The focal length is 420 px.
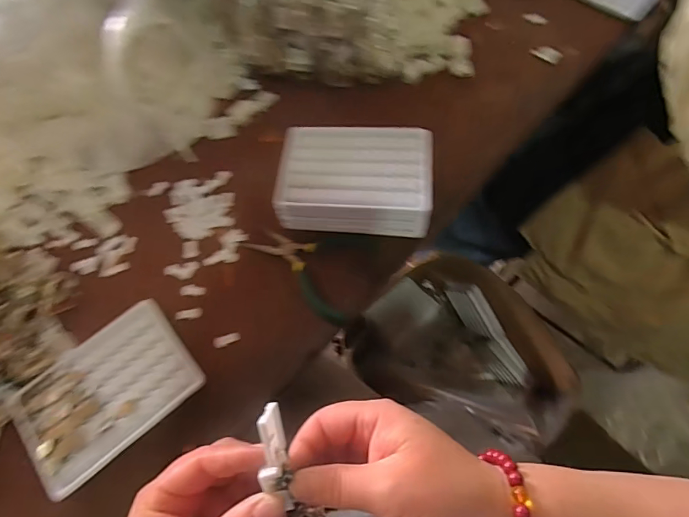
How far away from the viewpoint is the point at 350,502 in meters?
0.214

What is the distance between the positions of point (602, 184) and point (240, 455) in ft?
1.891

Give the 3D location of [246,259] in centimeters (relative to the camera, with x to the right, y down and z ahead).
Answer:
(-9.3, 0.1, 39.5)

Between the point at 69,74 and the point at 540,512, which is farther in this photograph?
the point at 69,74

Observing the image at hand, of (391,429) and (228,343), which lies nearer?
(391,429)

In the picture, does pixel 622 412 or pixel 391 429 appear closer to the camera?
pixel 391 429

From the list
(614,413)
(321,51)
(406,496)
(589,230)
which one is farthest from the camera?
(614,413)

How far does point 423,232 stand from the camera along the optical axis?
391 mm

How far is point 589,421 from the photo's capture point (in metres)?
0.733

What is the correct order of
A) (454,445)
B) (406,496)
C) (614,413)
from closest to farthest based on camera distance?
(406,496) → (454,445) → (614,413)

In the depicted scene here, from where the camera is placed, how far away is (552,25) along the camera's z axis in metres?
0.533

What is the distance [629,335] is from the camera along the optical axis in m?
0.628

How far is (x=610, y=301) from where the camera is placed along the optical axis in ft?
1.992

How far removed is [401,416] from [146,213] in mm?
327

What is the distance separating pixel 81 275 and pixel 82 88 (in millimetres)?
199

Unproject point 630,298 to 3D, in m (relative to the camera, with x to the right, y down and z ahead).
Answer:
(0.380, 0.053, 0.576)

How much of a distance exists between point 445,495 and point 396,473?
0.081ft

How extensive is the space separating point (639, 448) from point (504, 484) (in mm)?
865

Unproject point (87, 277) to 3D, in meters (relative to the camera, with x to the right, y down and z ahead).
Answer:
(-0.243, 0.018, 0.394)

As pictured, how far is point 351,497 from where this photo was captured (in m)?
0.214

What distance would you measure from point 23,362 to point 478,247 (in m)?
0.756

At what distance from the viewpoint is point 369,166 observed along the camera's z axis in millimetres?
388

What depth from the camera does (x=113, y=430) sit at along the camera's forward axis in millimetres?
325
